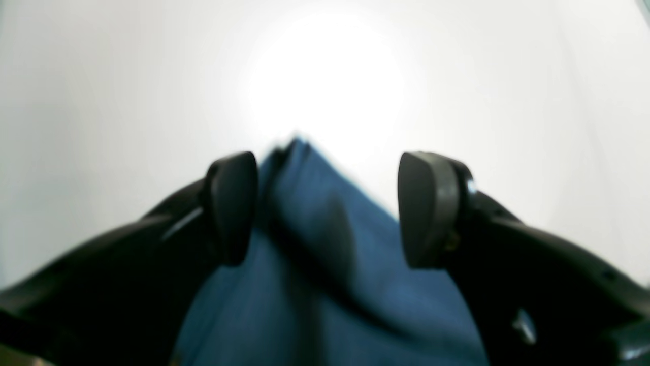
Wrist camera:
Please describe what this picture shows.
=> The picture is a blurry close view of dark blue fabric rising to a peak between two black gripper fingers, with a pale, plain surface behind it.
camera-to-spot at (604, 41) minus camera-to-spot at (247, 291) in mm?
=> 143 mm.
need distance the blue cloth at (325, 265) to the spot at (604, 41)
Give it in mm.
=> 392 mm.
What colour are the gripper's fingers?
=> The gripper's fingers are black.
How far into the scene is the blue cloth at (325, 265), counting from the camera in mm?
=> 163 mm.
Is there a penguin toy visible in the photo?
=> No, there is no penguin toy visible in the photo.
